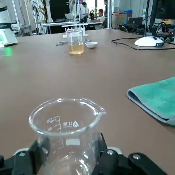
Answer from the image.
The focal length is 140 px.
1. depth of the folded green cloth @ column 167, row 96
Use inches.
10.1 inches
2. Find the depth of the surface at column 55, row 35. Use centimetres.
144.2 centimetres
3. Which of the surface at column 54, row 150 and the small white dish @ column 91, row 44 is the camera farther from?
the small white dish @ column 91, row 44
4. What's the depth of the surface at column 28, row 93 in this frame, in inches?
12.6 inches
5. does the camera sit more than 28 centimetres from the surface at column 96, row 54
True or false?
true
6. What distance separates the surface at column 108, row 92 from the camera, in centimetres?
31.1 centimetres
